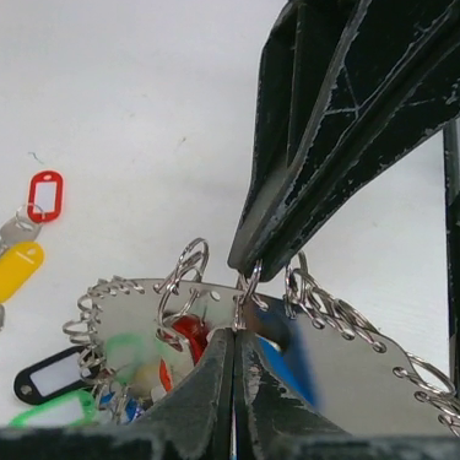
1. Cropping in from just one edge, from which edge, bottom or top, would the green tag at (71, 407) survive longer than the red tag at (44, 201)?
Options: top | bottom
top
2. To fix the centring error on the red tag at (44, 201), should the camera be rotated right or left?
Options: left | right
left
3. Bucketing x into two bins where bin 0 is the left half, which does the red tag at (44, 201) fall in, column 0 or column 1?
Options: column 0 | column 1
column 0
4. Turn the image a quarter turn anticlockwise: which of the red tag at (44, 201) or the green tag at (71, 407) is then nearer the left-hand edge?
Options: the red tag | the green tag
the red tag
